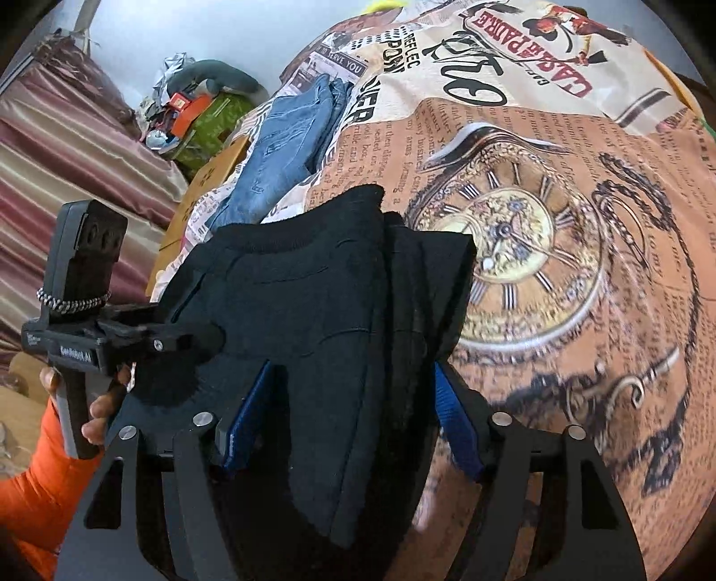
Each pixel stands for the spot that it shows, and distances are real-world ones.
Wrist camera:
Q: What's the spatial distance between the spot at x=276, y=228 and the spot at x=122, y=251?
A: around 1677 millimeters
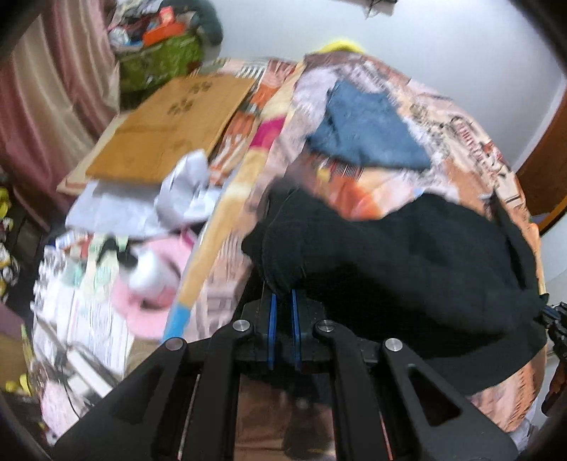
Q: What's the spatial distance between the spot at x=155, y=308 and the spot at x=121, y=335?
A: around 102 millimeters
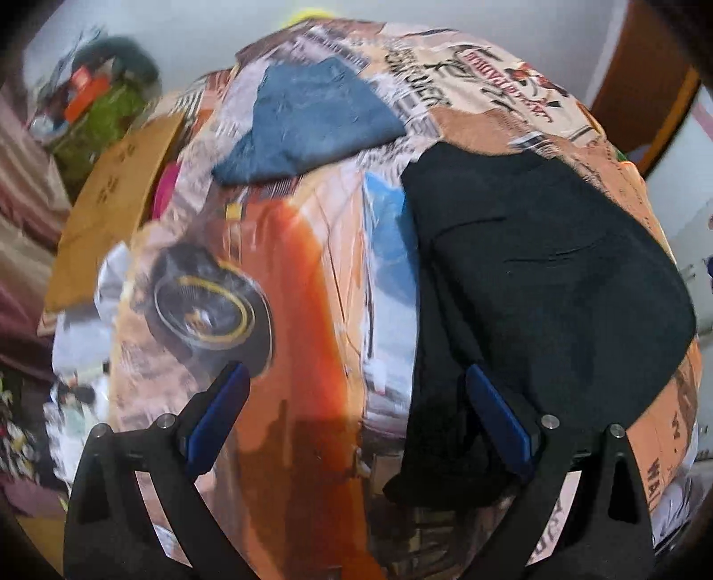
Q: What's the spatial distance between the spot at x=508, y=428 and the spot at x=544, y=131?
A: around 456 millimeters
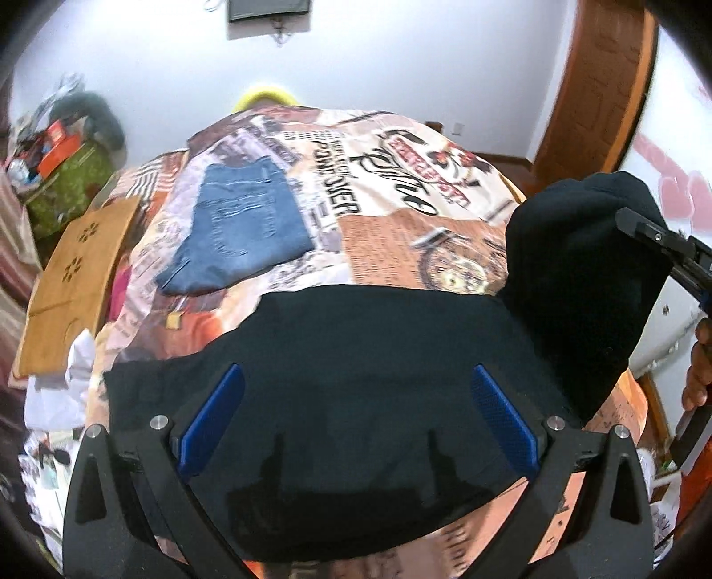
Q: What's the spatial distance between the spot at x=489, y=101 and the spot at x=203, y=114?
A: around 1856 millimeters
